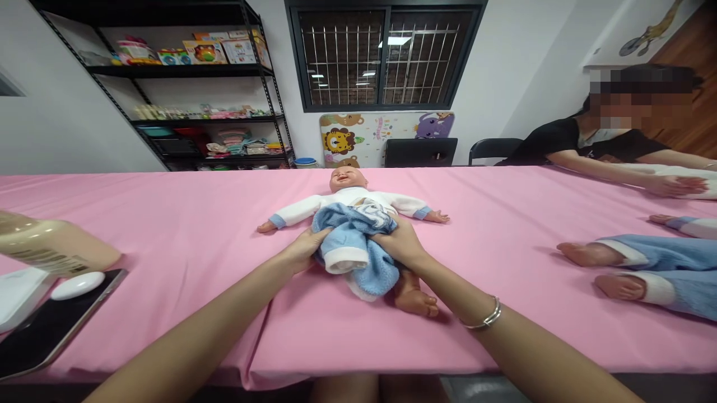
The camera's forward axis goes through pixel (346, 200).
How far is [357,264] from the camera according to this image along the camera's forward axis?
0.806ft

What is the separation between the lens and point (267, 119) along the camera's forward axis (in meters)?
1.88

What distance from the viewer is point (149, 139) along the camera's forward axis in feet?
6.34

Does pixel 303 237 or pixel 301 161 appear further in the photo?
pixel 301 161

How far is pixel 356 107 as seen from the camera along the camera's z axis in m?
2.06

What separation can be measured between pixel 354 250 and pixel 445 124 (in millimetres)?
2607

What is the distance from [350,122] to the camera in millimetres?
1981

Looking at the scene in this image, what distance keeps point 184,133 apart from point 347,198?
8.109 ft

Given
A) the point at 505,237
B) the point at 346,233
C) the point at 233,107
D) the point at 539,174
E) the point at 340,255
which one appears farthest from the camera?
the point at 233,107

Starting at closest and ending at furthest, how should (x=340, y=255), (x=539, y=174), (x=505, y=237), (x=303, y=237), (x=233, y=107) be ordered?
(x=340, y=255)
(x=303, y=237)
(x=505, y=237)
(x=539, y=174)
(x=233, y=107)

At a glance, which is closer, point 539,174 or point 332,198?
point 332,198

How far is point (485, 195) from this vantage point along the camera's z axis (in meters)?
0.56

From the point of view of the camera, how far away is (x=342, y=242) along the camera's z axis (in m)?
0.24

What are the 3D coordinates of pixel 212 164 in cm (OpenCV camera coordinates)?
(-168.7, -61.0, 225.0)

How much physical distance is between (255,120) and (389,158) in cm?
161.5

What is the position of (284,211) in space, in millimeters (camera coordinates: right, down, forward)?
(-146, 31, 417)

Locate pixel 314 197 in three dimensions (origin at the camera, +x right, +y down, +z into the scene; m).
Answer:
(-0.081, -0.011, 0.451)

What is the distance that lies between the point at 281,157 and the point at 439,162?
1.98m

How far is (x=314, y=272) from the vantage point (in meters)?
0.31

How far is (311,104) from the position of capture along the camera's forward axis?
1924 millimetres

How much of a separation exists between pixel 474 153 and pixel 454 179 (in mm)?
952

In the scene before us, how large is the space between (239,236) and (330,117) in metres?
2.04
